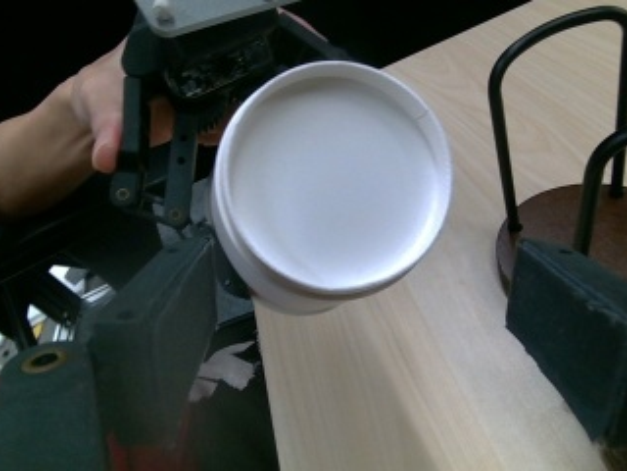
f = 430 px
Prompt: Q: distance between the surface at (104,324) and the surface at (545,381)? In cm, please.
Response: Roughly 22.0 centimetres.

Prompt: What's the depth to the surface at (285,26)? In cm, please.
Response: About 19.6 centimetres from the camera.

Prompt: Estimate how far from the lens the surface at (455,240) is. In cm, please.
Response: The surface at (455,240) sits about 29.5 centimetres away.

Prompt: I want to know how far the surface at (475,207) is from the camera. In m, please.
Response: Estimated at 0.308 metres.

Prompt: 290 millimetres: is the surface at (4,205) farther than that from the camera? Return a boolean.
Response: true

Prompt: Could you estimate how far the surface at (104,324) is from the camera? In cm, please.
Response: 6.8 centimetres, roughly.

